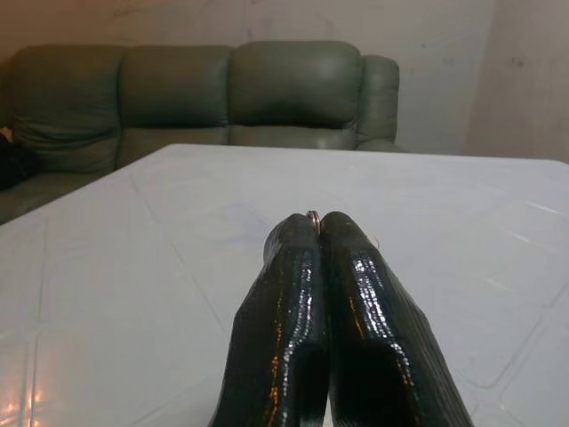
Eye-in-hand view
camera to the spot at 523,290 distance pls
In meters, please. Return JSON. Answer: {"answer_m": 0.278}
camera to the spot at 242,210 distance pls
In meters, please. Return JSON. Answer: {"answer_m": 0.422}
camera to the spot at 98,297 distance pls
In meters, please. Return JSON. Answer: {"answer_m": 0.264}
camera to the spot at 209,211 distance pls
In meters, please. Return JSON. Answer: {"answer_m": 0.419}
camera to the spot at 161,397 distance pls
In meters, please. Return JSON. Answer: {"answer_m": 0.186}
camera to the spot at 317,232 distance pls
In meters, please. Return JSON. Answer: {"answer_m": 0.088}
What's the distance from my viewpoint to the spot at 477,269? In meters, please. Return JSON. Answer: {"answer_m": 0.306}
